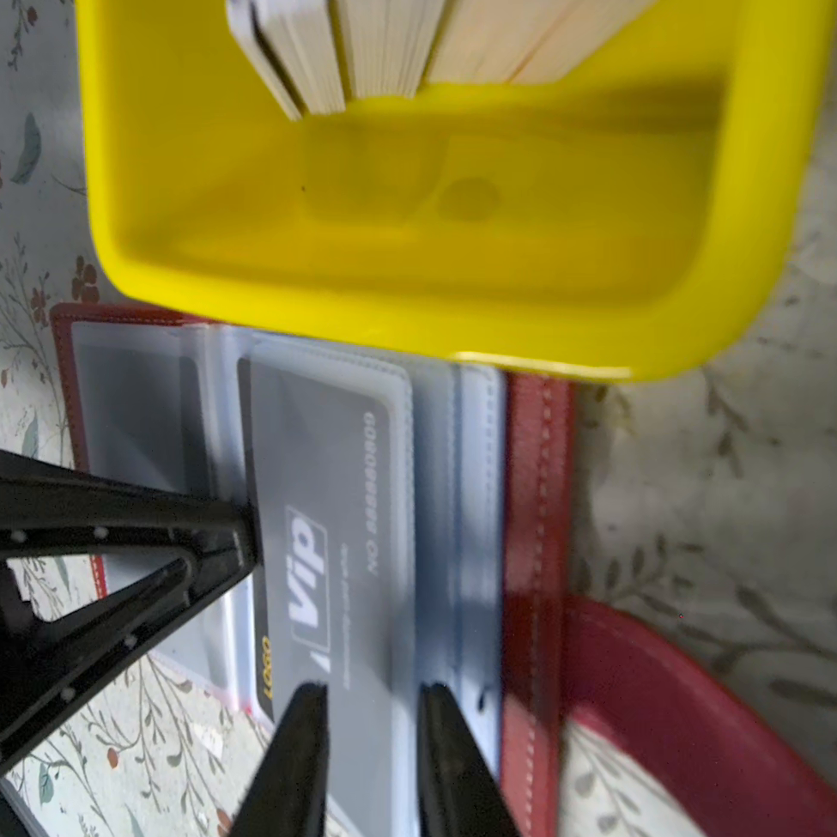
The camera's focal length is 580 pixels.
gripper to the red card holder at (537, 507) move?? left right up down fwd back
Use centimetres. Answer: right 2.5 cm, up 3.1 cm, forward 1.3 cm
